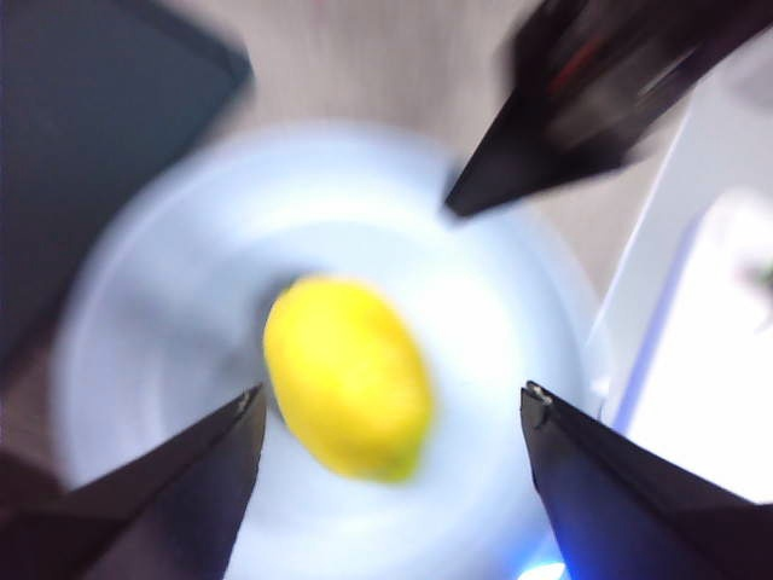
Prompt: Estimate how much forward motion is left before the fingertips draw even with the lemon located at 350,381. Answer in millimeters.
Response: The forward offset of the lemon located at 350,381 from the gripper's fingertips along the tool axis is 60 mm.

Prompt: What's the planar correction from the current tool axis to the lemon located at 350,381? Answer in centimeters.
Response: The alignment correction needed for the lemon located at 350,381 in the end effector's frame is 1.6 cm to the left and 2.9 cm down.

